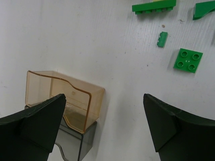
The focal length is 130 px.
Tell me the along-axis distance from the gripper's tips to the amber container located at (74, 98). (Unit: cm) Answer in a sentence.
The gripper's remaining advance to be level with the amber container located at (74, 98) is 8.5cm.

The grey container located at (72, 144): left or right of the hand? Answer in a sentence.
To center on the grey container located at (72, 144), the arm must translate left.

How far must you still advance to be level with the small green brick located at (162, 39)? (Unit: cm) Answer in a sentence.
The approach-axis offset between the TCP and the small green brick located at (162, 39) is 11.1cm.

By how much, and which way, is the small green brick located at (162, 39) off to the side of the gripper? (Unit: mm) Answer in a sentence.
The left/right displacement of the small green brick located at (162, 39) relative to the tool tip is 96mm to the right.

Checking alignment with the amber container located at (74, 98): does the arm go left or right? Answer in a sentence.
In the photo, the amber container located at (74, 98) is found to the left of the gripper.

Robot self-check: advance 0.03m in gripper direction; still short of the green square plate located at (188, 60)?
Yes.

